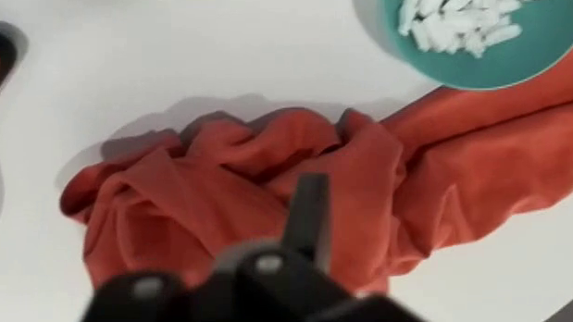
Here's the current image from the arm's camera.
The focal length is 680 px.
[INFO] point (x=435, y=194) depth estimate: 66.0 centimeters
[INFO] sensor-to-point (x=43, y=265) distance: 74.9 centimeters
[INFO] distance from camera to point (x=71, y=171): 67.7 centimeters
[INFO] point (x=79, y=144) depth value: 65.8 centimeters
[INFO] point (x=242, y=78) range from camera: 61.5 centimeters
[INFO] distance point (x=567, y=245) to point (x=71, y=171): 53.1 centimeters
